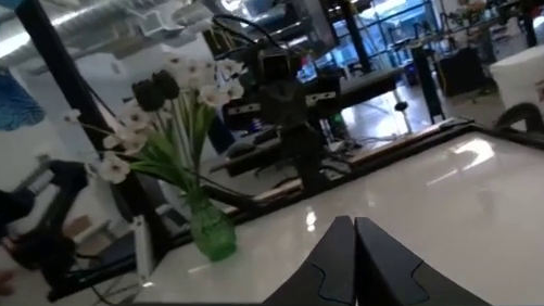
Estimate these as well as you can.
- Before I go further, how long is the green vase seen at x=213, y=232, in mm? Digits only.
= 117
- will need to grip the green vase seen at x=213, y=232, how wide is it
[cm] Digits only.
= 7.4
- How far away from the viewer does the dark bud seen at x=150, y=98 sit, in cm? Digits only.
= 49.5
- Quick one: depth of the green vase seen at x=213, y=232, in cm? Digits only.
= 62.5
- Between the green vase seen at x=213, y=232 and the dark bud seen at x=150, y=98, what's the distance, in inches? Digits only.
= 10.0
